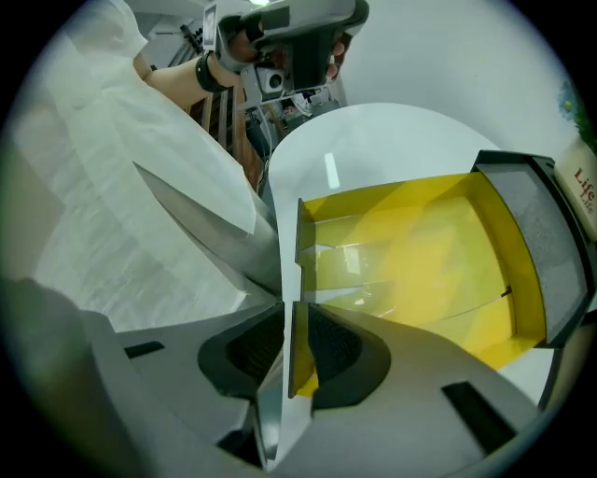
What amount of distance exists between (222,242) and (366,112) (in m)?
0.525

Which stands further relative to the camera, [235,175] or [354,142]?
[354,142]

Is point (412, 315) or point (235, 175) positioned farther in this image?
point (235, 175)

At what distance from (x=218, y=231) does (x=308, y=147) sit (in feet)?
0.961

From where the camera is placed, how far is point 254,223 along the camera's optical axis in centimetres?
20.3

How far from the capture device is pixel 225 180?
17.7cm

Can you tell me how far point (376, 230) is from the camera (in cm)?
15.6

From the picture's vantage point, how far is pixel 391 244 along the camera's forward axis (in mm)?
147

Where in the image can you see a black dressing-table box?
(536,234)

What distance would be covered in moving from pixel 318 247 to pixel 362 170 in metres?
0.164

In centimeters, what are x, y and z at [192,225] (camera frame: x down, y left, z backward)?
(-1.2, 11.7, -13.4)

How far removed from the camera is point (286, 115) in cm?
166.7

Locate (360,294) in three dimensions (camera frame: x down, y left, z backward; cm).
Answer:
(6.4, -6.7, -14.1)

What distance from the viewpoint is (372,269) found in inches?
5.69

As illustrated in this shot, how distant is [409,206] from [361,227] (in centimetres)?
7.2

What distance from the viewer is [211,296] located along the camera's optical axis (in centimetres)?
13.0

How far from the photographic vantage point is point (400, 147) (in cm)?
21.7

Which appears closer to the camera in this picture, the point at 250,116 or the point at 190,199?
the point at 190,199
